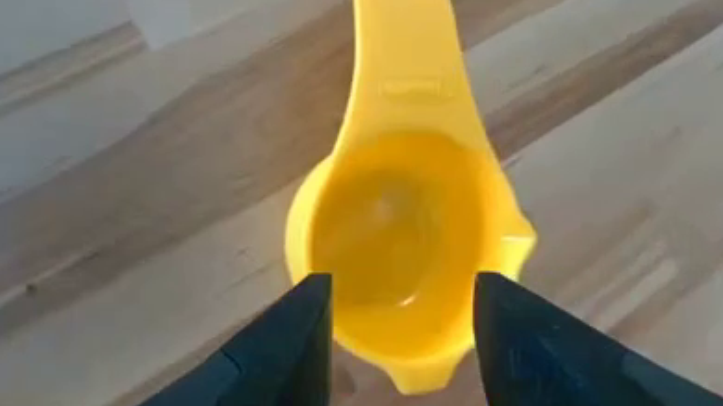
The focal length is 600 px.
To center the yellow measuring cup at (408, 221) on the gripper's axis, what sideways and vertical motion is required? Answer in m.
0.007 m to the right / 0.021 m down
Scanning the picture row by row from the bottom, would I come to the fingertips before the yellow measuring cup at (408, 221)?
Yes
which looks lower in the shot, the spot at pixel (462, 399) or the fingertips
The spot at pixel (462, 399)
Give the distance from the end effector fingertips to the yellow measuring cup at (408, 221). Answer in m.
About 0.095 m
